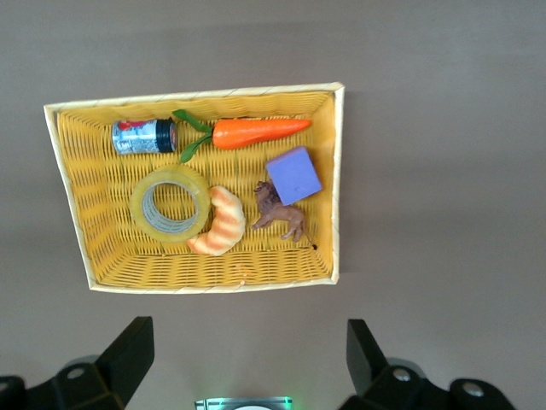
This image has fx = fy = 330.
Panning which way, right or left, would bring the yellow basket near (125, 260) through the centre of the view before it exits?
Left
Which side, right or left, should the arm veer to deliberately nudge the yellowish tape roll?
Left
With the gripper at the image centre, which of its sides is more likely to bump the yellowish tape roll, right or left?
Left
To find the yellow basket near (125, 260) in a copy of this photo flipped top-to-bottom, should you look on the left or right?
Left
